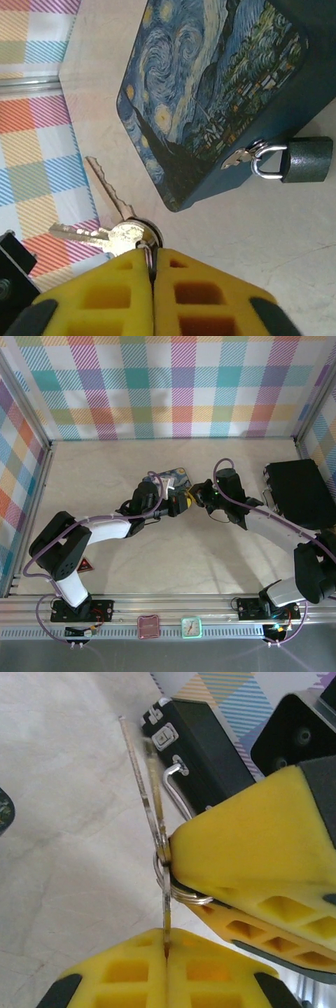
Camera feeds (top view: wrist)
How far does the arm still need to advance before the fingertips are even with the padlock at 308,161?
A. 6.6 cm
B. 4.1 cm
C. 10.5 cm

C. 10.5 cm

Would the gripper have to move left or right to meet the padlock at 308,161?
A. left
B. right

B. right

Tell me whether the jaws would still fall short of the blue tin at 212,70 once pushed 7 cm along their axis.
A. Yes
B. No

A. Yes

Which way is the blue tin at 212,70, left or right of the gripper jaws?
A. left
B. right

B. right

